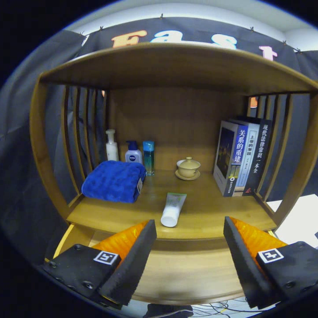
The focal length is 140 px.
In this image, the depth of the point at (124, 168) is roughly 49 cm.
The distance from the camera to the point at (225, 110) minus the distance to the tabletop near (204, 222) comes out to 16 cm.
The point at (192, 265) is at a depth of 27 cm.
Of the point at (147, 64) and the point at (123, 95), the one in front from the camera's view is the point at (147, 64).
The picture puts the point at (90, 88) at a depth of 41 cm.
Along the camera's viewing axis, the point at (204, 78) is 31 cm out.
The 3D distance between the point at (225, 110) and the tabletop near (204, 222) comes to 47 cm.
